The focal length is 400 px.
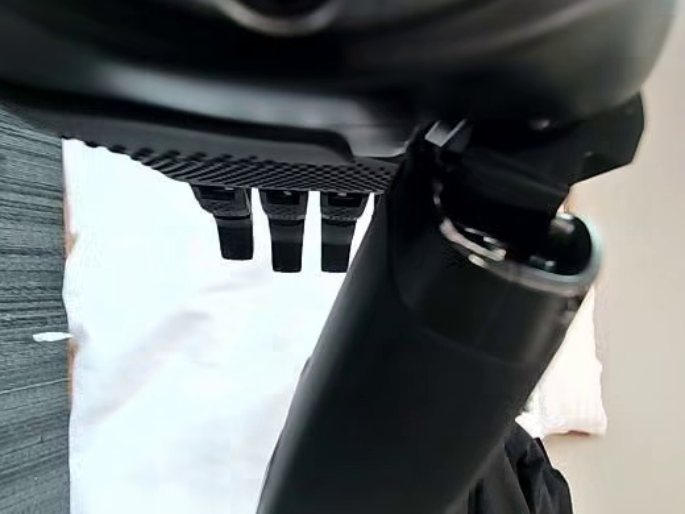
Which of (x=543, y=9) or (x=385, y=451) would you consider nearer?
(x=543, y=9)

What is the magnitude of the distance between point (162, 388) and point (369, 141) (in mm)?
297

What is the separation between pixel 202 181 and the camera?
0.281 feet

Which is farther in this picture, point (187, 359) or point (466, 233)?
point (187, 359)

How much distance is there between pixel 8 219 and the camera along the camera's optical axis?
59.2 centimetres

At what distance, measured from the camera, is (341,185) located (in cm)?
8.3

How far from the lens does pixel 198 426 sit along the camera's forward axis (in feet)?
0.941

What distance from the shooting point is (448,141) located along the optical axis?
62 millimetres

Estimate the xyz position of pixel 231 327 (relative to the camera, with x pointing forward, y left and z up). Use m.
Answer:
(0.279, 0.079, -0.050)

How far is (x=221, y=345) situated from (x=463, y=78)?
0.265m

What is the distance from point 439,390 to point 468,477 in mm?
22

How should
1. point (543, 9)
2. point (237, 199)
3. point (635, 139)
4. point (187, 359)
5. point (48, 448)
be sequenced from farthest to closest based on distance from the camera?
point (48, 448)
point (187, 359)
point (237, 199)
point (635, 139)
point (543, 9)

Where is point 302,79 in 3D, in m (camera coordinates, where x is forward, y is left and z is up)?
(0.051, 0.005, 0.022)

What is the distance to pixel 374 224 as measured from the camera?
0.227 feet

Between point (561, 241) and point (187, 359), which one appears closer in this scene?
point (561, 241)

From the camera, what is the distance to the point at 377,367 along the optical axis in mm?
66

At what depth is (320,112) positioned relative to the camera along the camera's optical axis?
5.6 cm

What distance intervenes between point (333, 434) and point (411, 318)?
0.097 feet

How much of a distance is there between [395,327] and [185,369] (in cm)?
26.8

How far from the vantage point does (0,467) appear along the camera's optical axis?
0.553 meters

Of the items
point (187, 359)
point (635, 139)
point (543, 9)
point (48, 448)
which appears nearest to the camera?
point (543, 9)

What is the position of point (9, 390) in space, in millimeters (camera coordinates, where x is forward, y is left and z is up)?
(572, 488, -196)

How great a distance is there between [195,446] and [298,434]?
0.821ft
